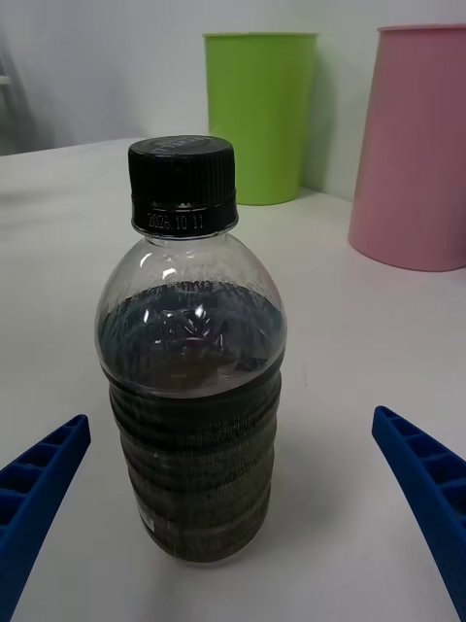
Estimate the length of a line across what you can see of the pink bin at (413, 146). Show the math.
Actual span ≈ 22.6 cm
Edge pixels: (407, 26), (407, 269)
Span in the image = 269 − 26 = 243 px
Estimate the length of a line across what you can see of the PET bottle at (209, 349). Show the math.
Actual span ≈ 6.3 cm
Edge pixels: (97, 349), (284, 349)
Span in the image = 284 − 97 = 187 px
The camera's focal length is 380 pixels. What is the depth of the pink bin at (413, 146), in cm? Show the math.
Distance = focal length × actual span ÷ span in the image = 380 × 22.6 ÷ 243 = 35.3 cm
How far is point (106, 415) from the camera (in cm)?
25.6
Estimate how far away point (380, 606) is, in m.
0.168
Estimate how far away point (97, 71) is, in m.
1.079
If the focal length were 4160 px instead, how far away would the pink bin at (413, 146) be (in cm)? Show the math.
Distance = focal length × actual span ÷ span in the image = 4160 × 22.6 ÷ 243 = 386.9 cm
